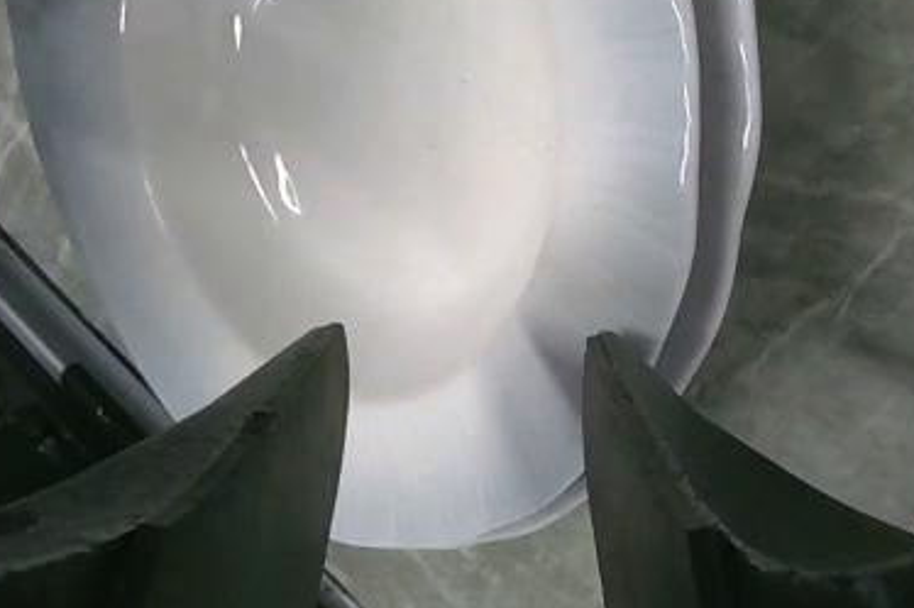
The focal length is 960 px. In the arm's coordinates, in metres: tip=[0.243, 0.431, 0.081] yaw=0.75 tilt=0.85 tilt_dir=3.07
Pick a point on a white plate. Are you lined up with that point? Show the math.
White plate: at (360, 69)
Going straight down, the gripper lands at: (534, 317)
Gap right in the image ≈ -0.061 m
Gap up in the image ≈ 0.036 m
Image right, in the arm's axes = (cos(yaw), sin(yaw)) = (cos(0.75), sin(0.75)) = (0.732, 0.682)
Image up, in the arm's axes = (-sin(yaw), cos(yaw)) = (-0.682, 0.732)
Move = gap right * image right + gap up * image up = -0.061 * (0.732, 0.682) + 0.036 * (-0.682, 0.732) = (-0.069, -0.015) m
New position = tip + move = (0.243, 0.431) + (-0.069, -0.015) = (0.174, 0.416) m
Length of the move = sqrt((-0.069)^2 + (-0.015)^2) = 0.071 m
Lined up (within 0.02 m)? 0.071 >= 0.02, so no
